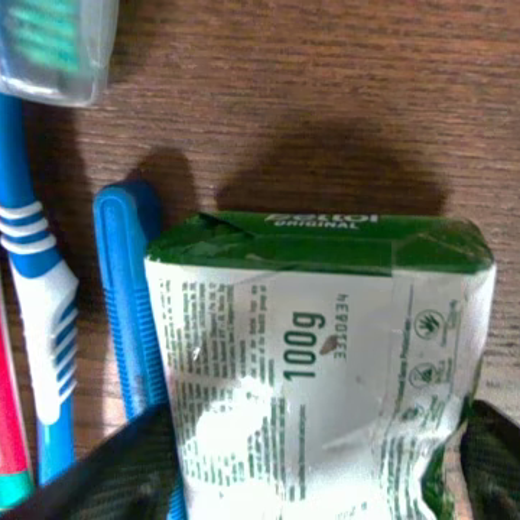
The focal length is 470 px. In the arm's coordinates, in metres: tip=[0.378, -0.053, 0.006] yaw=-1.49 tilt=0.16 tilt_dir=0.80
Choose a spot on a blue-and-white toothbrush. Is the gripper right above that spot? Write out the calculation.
Blue-and-white toothbrush: pixel (31, 275)
Going straight down, the gripper lands at: (318, 427)
Gap right in the picture: about -0.059 m
Gap up in the picture: about 0.029 m
Picture right, in the arm's axes = (cos(yaw), sin(yaw)) = (cos(-1.49), sin(-1.49)) = (0.081, -0.997)
Picture up, in the arm's axes = (-sin(yaw), cos(yaw)) = (0.997, 0.081)
Move = gap right * picture right + gap up * picture up = -0.059 * (0.081, -0.997) + 0.029 * (0.997, 0.081) = (0.024, 0.061) m
New position = tip + move = (0.378, -0.053) + (0.024, 0.061) = (0.402, 0.008) m
Length of the move = sqrt(0.024^2 + 0.061^2) = 0.066 m
Lined up (within 0.02 m)? 0.066 >= 0.02, so no
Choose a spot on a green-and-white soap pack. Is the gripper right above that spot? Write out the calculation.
Green-and-white soap pack: pixel (322, 347)
Going straight down, the gripper lands at: (318, 427)
Gap right in the picture: about 0.002 m
Gap up in the picture: about 0.027 m
Picture right, in the arm's axes = (cos(yaw), sin(yaw)) = (cos(-1.49), sin(-1.49)) = (0.081, -0.997)
Picture up, in the arm's axes = (-sin(yaw), cos(yaw)) = (0.997, 0.081)
Move = gap right * picture right + gap up * picture up = 0.002 * (0.081, -0.997) + 0.027 * (0.997, 0.081) = (0.027, 0.000) m
New position = tip + move = (0.378, -0.053) + (0.027, 0.000) = (0.405, -0.053) m
Length of the move = sqrt(0.027^2 + 0.000^2) = 0.027 m
Lined up (within 0.02 m)? 0.027 >= 0.02, so no
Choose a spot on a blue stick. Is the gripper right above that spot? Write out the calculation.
Blue stick: pixel (129, 289)
Going straight down, the gripper lands at: (318, 427)
Gap right in the picture: about -0.039 m
Gap up in the picture: about 0.027 m
Picture right, in the arm's axes = (cos(yaw), sin(yaw)) = (cos(-1.49), sin(-1.49)) = (0.081, -0.997)
Picture up, in the arm's axes = (-sin(yaw), cos(yaw)) = (0.997, 0.081)
Move = gap right * picture right + gap up * picture up = -0.039 * (0.081, -0.997) + 0.027 * (0.997, 0.081) = (0.024, 0.041) m
New position = tip + move = (0.378, -0.053) + (0.024, 0.041) = (0.402, -0.012) m
Length of the move = sqrt(0.024^2 + 0.041^2) = 0.048 m
Lined up (within 0.02 m)? 0.048 >= 0.02, so no
